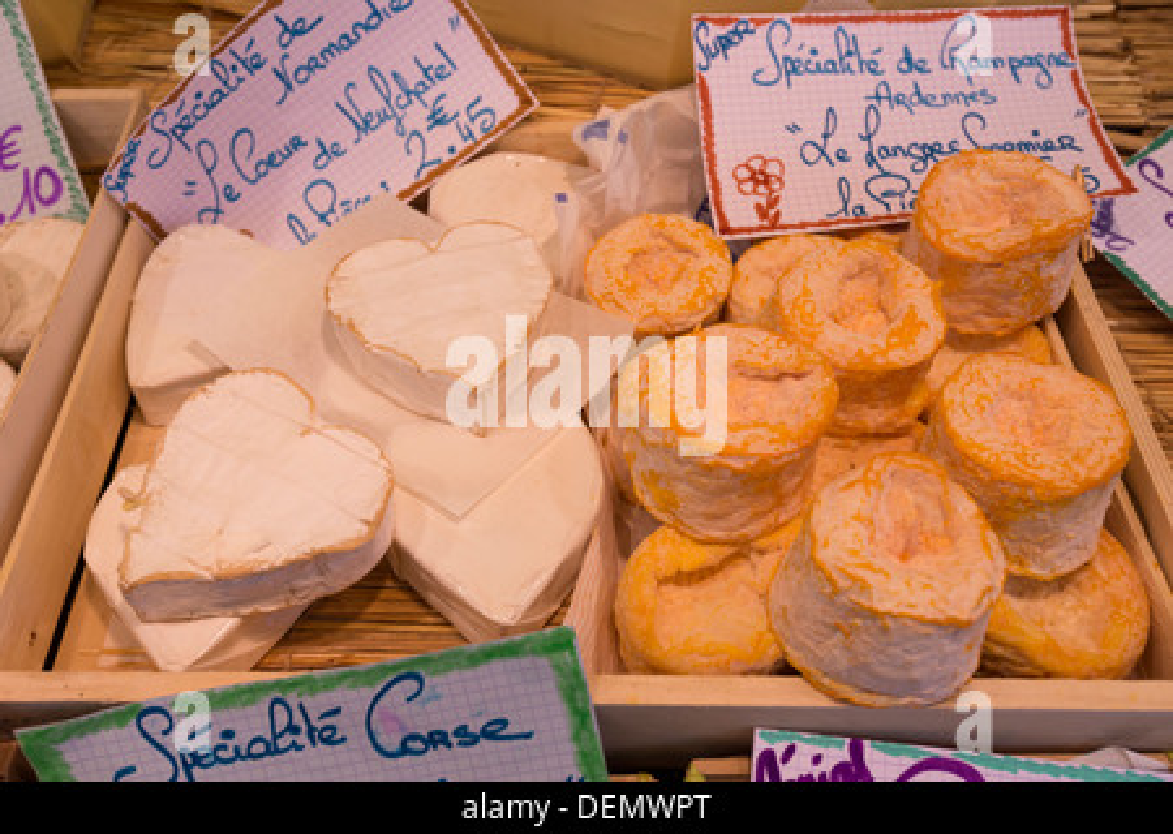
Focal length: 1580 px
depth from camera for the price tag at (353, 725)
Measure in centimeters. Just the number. 49.0
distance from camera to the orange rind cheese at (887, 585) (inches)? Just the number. 18.7
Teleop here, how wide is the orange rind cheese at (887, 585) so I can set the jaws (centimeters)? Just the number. 7.9
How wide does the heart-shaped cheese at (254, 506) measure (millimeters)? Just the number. 97
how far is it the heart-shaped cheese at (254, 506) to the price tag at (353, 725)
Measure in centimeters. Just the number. 8.7
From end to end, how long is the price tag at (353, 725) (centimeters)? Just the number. 17.6
